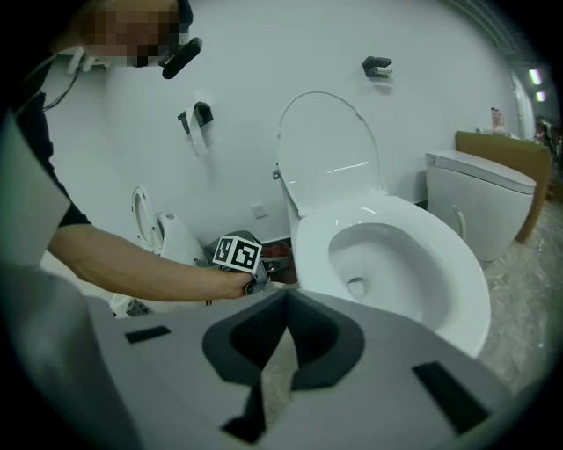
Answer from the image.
Operator: which one is more distant the point at column 291, row 101 or the point at column 179, row 185
(A) the point at column 179, row 185
(B) the point at column 291, row 101
Robot: (A) the point at column 179, row 185
Operator: Say the depth of the bowl at column 387, row 259.
(A) 0.360 m
(B) 0.704 m
Robot: (A) 0.360 m
Operator: i need the depth for the point at column 186, row 139
(A) 1.112 m
(B) 0.657 m
Robot: (B) 0.657 m
Operator: What depth does the camera see the point at column 208, row 192 at?
(A) 0.396 m
(B) 1.746 m
(C) 3.666 m
(D) 0.831 m
Robot: (D) 0.831 m
Operator: I want to know how far the bowl at column 387, row 259 is from the point at column 259, row 242.
(A) 0.598 m
(B) 1.063 m
(C) 3.362 m
(D) 1.890 m
Robot: (A) 0.598 m
Operator: The point at column 182, row 233 is how far from the camera?
(A) 1.094 m
(B) 0.652 m
Robot: (B) 0.652 m
Operator: Work out how far the point at column 205, row 112 is from the point at column 182, row 233.
(A) 0.731 m
(B) 0.470 m
(C) 1.137 m
Robot: (A) 0.731 m
